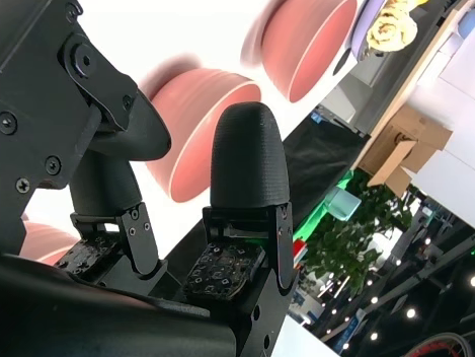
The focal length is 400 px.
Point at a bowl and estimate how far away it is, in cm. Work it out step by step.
Pixel: (190, 103)
Opposite edges: (157, 182), (223, 71)
Span in pixels = sqrt((223 - 157)^2 + (182 - 71)^2) = 129 px
Actual span: about 10.5 cm
Depth = focal length * actual span / span in pixels = 400 * 10.5 / 129 = 32.6 cm
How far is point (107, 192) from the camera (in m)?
0.127
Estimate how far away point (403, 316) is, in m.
4.986
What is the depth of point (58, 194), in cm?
28.9
